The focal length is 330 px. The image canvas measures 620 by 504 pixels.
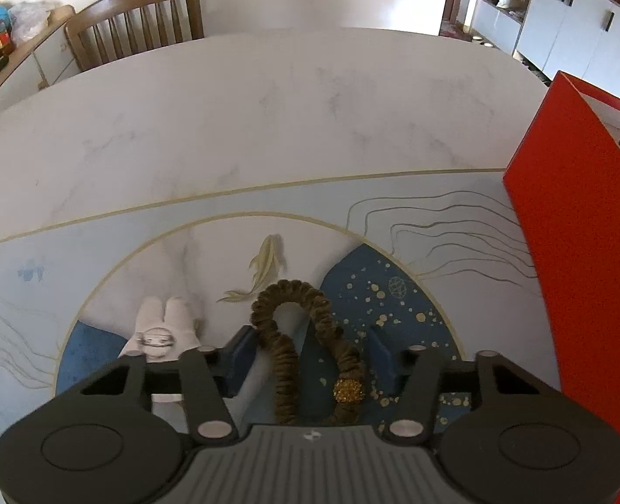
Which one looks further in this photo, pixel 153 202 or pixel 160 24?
pixel 160 24

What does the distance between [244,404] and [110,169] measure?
21.9cm

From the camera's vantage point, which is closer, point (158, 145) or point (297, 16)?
point (158, 145)

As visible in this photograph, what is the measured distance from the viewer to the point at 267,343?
154 millimetres

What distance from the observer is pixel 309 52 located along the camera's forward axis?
0.33m

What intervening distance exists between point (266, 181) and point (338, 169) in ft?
0.17

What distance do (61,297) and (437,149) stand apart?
307mm

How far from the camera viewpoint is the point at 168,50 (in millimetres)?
348

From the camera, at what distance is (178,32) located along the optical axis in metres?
0.78

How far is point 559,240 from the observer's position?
0.519 feet

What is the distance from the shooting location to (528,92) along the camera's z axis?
0.31m

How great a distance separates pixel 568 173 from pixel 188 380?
0.21 meters

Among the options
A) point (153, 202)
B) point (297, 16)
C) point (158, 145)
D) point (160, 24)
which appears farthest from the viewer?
point (297, 16)

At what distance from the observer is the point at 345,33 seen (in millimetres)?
358

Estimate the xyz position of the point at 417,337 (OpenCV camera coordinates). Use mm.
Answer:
(58, 47, 166)

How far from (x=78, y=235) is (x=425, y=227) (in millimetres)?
251

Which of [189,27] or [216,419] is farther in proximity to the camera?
[189,27]

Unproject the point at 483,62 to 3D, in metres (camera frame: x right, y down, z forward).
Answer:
(0.237, -0.260, 0.342)

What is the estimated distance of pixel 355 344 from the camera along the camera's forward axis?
0.539ft

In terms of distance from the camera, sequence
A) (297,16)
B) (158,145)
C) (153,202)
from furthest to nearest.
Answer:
(297,16)
(158,145)
(153,202)

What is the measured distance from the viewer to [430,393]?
7.1 centimetres

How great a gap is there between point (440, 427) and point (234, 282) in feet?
0.45

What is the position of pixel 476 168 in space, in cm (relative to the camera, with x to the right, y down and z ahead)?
(13.5, -6.8, 23.2)
